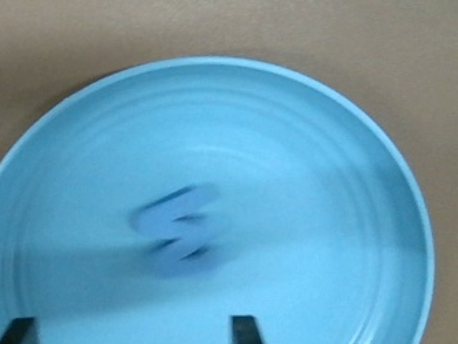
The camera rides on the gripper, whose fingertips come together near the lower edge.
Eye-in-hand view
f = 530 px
Operator: From the fingertips, how far forward (along the gripper axis) is the blue plate at pixel x=307, y=217?
Robot: 7.5 cm
Operator: For alignment with the blue plate at pixel x=307, y=217, would you move the gripper left or right?
Robot: right
Operator: Find how much the blue plate at pixel x=307, y=217 is above or below the end effector axis, per the wrist camera.
Robot: up: 1.9 cm
